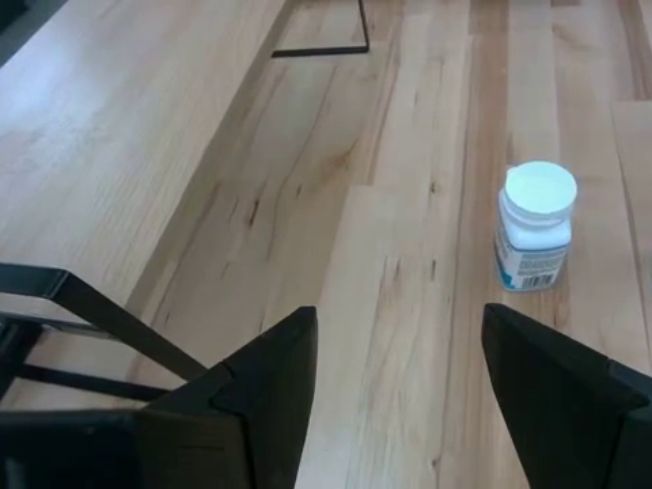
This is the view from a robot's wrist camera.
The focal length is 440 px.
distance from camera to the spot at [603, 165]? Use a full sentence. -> In this image, the depth of the spot at [603, 165] is roughly 13in.
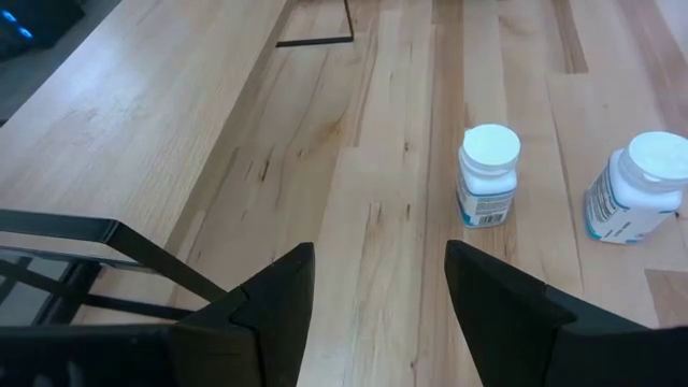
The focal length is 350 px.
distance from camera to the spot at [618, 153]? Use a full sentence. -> In this image, the depth of the spot at [618, 153] is roughly 10in.
